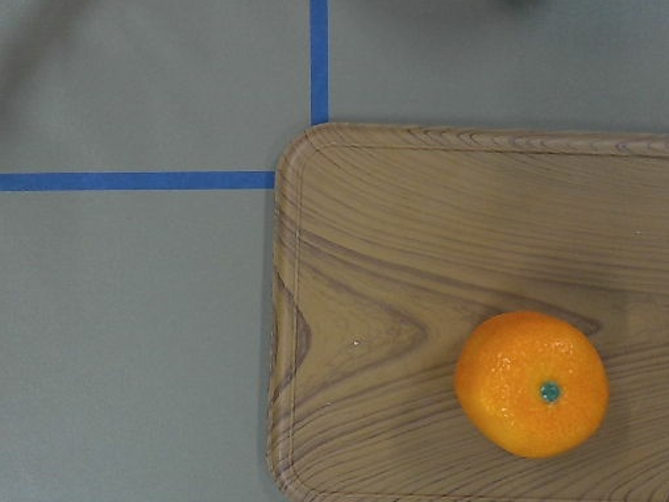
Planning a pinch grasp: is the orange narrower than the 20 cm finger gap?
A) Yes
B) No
A

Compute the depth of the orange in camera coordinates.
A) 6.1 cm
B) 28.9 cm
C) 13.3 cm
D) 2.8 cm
B

